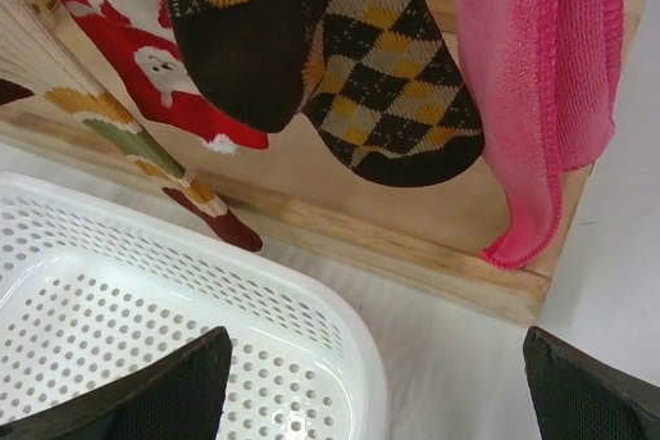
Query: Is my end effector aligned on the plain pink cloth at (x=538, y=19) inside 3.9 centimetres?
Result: nope
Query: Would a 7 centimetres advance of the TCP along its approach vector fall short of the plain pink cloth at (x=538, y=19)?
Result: nope
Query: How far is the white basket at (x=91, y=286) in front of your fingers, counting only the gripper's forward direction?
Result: Something like 15.4 centimetres.
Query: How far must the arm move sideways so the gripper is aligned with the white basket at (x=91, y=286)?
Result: That's 21.5 centimetres left.
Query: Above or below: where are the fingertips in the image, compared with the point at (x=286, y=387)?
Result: The fingertips appear above the point at (x=286, y=387) in the image.
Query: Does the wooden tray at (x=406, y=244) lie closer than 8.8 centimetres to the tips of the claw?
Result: nope
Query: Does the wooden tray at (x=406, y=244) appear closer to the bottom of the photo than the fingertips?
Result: Nope.
